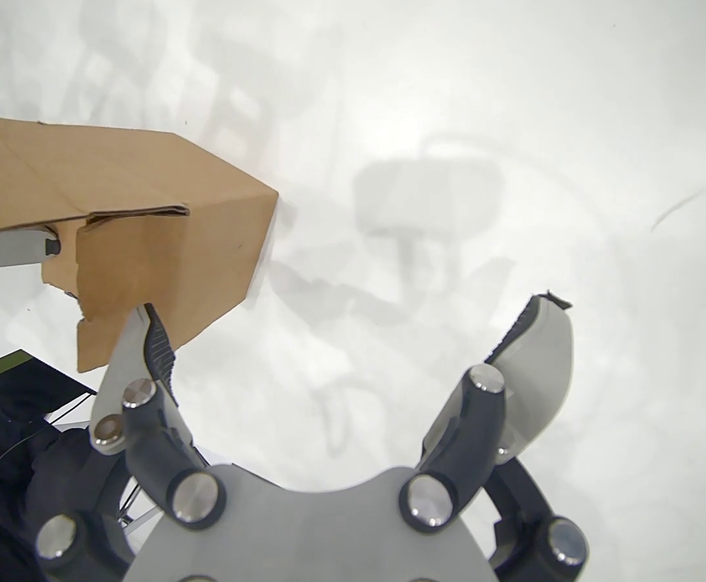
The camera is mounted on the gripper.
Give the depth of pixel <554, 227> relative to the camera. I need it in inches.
6.3 inches

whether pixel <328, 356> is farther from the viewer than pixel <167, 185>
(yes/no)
yes

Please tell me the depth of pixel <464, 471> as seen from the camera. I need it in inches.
2.5 inches

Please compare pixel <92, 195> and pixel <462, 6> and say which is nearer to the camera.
pixel <92, 195>

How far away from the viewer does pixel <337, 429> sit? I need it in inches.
9.5 inches

